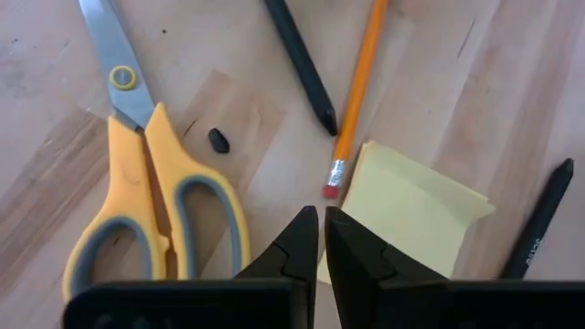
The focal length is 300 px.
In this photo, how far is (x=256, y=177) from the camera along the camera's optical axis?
151 mm

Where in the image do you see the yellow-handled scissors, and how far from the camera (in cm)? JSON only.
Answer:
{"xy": [146, 197], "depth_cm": 12.8}

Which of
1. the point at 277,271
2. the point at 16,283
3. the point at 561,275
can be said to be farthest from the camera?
the point at 561,275

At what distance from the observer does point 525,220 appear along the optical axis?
19.6 centimetres

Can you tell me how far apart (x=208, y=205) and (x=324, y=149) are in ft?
0.219

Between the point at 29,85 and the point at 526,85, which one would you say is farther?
the point at 526,85

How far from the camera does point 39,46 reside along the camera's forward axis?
0.425ft

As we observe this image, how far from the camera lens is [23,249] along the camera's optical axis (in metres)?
0.122

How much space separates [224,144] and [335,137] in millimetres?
60

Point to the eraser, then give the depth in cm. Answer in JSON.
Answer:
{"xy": [333, 188], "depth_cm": 15.8}

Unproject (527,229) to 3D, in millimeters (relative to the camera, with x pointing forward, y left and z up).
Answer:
(190, -151, -42)

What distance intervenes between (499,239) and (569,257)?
0.199 feet

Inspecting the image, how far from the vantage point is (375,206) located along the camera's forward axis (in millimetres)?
166

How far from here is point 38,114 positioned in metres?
0.128

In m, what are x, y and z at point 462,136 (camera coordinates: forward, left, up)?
(0.188, -0.107, 0.019)

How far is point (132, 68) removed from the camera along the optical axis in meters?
0.136

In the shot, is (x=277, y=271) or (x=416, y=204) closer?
(x=277, y=271)

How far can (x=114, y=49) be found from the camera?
5.28 inches

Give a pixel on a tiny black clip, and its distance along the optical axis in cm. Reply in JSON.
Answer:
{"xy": [218, 138], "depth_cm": 14.5}

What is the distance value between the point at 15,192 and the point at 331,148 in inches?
5.70
